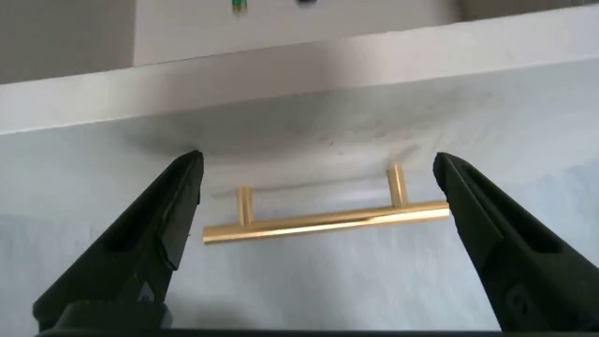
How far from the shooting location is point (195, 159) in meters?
0.12
